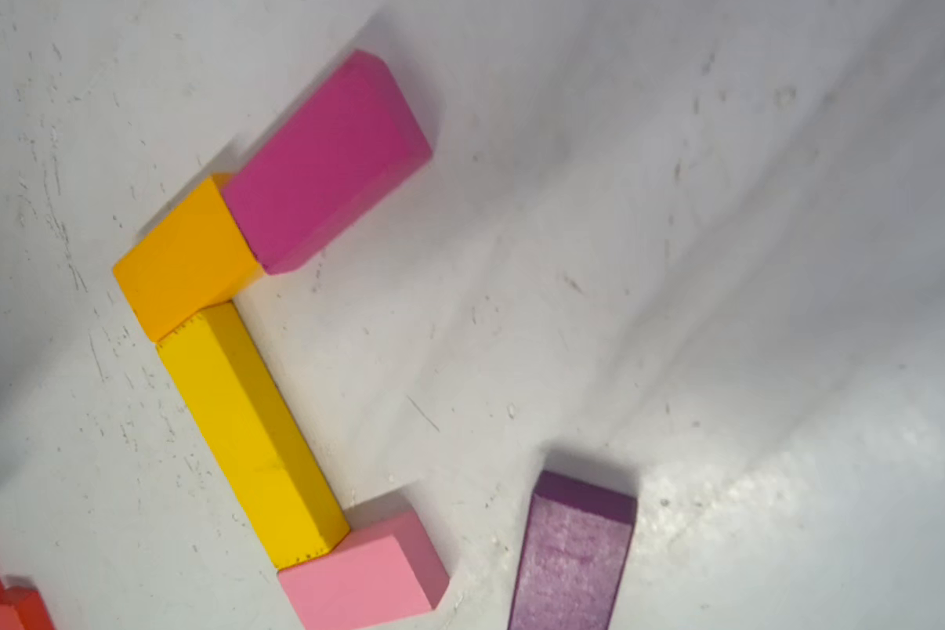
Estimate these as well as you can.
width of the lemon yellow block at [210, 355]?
3.2 cm.
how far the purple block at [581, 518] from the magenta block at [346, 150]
11.3 cm.
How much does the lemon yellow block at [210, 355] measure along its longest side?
8.9 cm.
